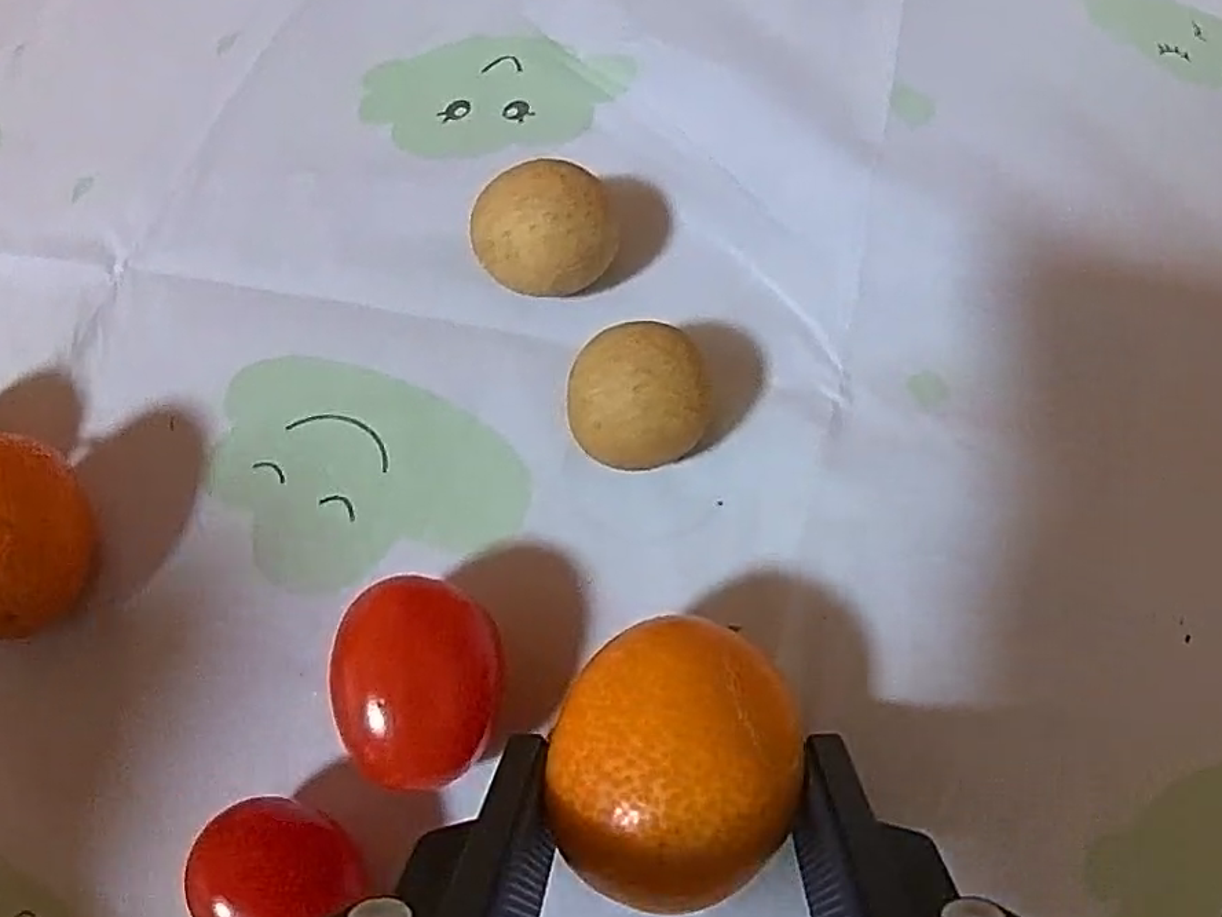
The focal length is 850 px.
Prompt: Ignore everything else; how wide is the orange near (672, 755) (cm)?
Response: My estimate is 3.3cm.

